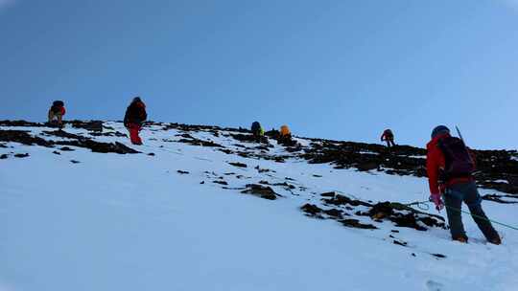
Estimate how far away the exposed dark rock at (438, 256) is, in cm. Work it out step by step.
Edges: (431, 255), (446, 256)
Actual size ~ 20.9 cm
Apparent size = sqrt((446 - 431)**2 + (256 - 255)**2) = 15 px
Focal length ~ 420 px
Depth = focal length * actual size / apparent size = 420 * 20.9 / 15 = 585.2 cm
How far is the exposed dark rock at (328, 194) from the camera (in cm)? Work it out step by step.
Edges: (320, 194), (335, 194)
Actual size ~ 34.1 cm
Apparent size = 335 - 320 = 15 px
Depth = focal length * actual size / apparent size = 420 * 34.1 / 15 = 954.8 cm
